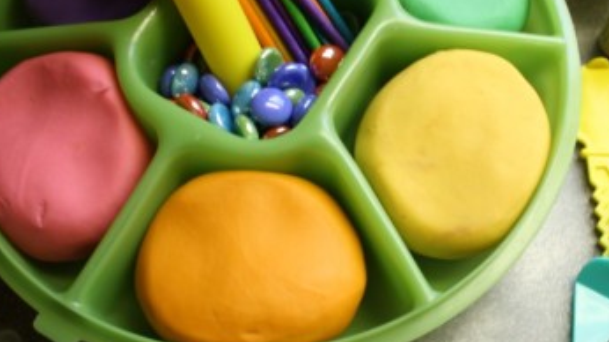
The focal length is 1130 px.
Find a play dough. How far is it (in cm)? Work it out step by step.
Location: (250, 263)
Endpoints: (136, 265), (363, 263)
Size in the image = √((363 - 136)² + (265 - 263)²) = 227 px
Physical size ≈ 10.9 cm
Depth = focal length × physical size / size in the image = 1130 × 10.9 / 227 = 54.3 cm
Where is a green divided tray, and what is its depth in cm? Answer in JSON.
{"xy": [298, 152], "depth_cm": 57.4}
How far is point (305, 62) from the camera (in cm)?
62.6
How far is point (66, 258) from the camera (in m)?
0.57
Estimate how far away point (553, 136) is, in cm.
59.0
